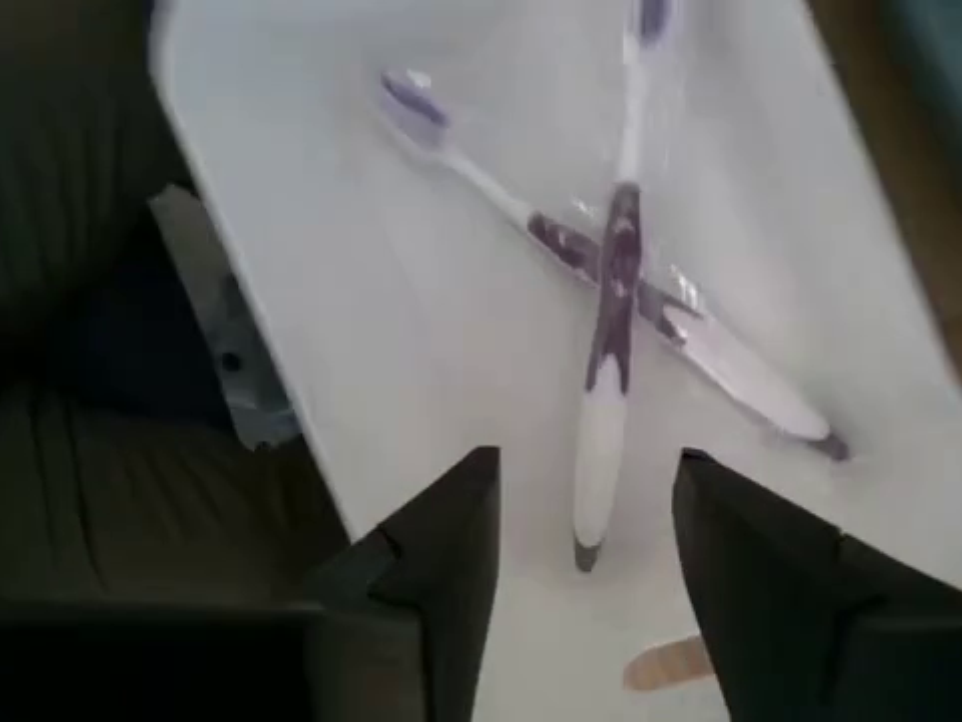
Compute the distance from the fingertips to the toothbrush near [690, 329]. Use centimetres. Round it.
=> ~10 cm.
